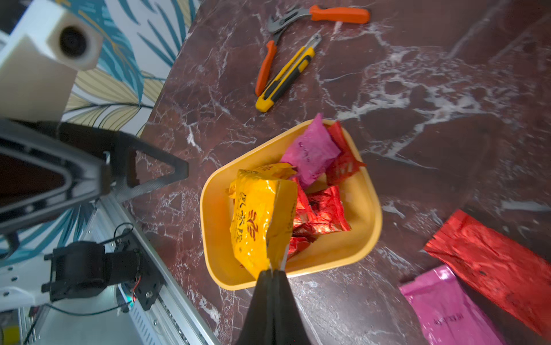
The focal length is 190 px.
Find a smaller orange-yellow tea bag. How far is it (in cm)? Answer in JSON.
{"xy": [261, 229], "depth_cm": 10.2}
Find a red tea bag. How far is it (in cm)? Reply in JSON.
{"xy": [330, 222], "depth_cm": 24.7}
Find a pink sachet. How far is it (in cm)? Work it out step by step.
Pixel: (312, 151)
Edge pixels: (297, 137), (328, 166)
Span in the image = sqrt((328 - 297)^2 + (166 - 137)^2) = 42 px
Actual span ≈ 5.4 cm
Distance = focal length * actual span / span in the image = 190 * 5.4 / 42 = 24.4 cm
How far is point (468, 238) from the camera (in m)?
0.196
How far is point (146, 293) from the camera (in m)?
0.410
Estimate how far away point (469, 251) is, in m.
0.192
